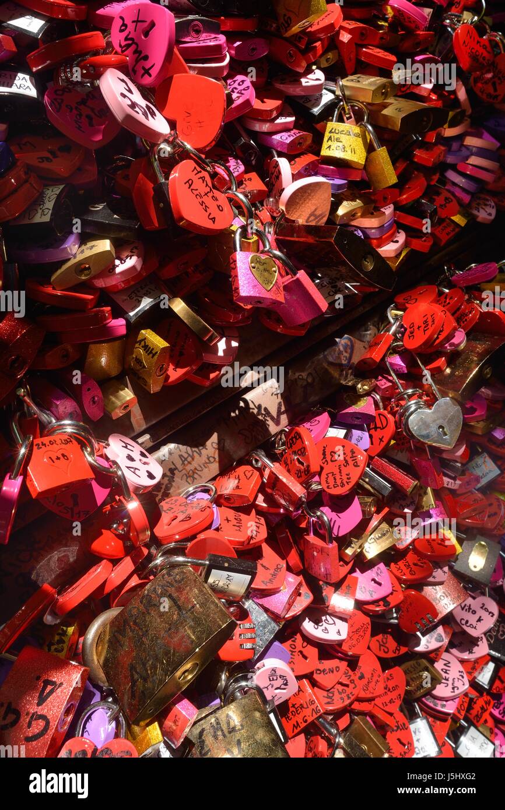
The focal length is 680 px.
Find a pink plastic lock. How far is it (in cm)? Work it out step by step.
Position in the image: (132, 107)
Opposite edges: (102, 74), (162, 140)
Size in pixels = sqrt((162 - 102)^2 + (140 - 74)^2) = 89 px
Physical size ≈ 4.1 cm
Distance from the camera = focal length * physical size / size in pixels = 680 * 4.1 / 89 = 31.3 cm
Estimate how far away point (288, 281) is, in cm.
37.8
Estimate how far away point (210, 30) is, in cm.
36.1
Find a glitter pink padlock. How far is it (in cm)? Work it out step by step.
Position in the image: (255, 274)
Opposite edges: (240, 226), (265, 306)
Size in pixels = sqrt((265 - 240)^2 + (306 - 226)^2) = 84 px
Physical size ≈ 4.3 cm
Distance from the camera = focal length * physical size / size in pixels = 680 * 4.3 / 84 = 34.8 cm
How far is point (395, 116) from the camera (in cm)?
44.7
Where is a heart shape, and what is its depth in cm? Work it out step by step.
Position in the image: (193, 108)
Opposite edges: (174, 76), (214, 143)
Size in pixels = sqrt((214 - 174)^2 + (143 - 76)^2) = 78 px
Physical size ≈ 3.9 cm
Distance from the camera = focal length * physical size / size in pixels = 680 * 3.9 / 78 = 34.0 cm
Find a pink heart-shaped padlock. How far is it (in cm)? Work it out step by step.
Position in the image: (81, 116)
Opposite edges: (45, 92), (114, 137)
Size in pixels = sqrt((114 - 45)^2 + (137 - 92)^2) = 82 px
Physical size ≈ 3.9 cm
Distance from the camera = focal length * physical size / size in pixels = 680 * 3.9 / 82 = 32.3 cm
